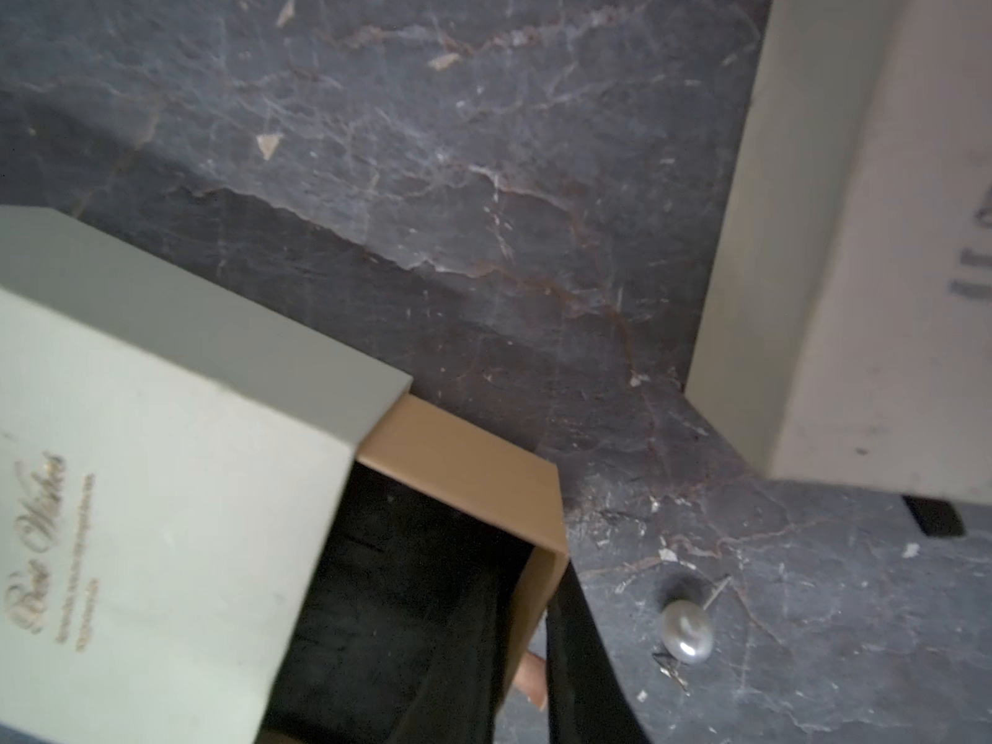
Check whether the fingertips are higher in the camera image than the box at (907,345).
No
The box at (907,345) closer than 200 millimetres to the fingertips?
Yes
